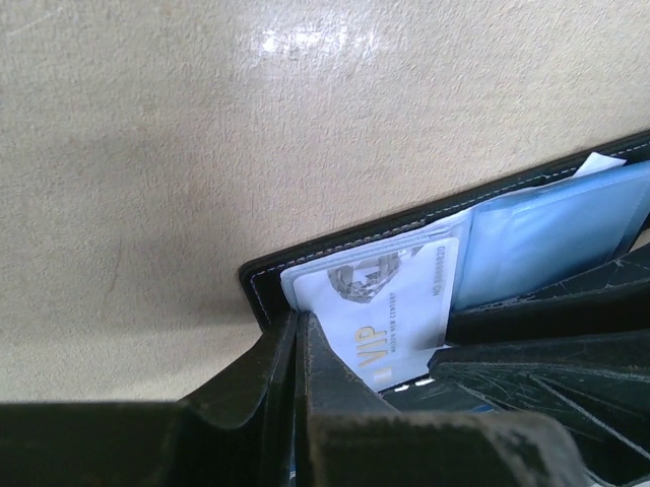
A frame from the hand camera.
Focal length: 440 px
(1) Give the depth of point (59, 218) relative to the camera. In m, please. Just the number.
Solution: 0.097
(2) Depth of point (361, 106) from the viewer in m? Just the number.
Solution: 0.103
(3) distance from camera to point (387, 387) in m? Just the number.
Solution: 0.198
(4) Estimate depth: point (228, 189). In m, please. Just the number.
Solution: 0.107
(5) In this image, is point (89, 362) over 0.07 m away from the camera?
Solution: yes
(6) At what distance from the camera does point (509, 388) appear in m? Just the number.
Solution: 0.158
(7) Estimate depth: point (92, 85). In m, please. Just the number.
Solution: 0.080
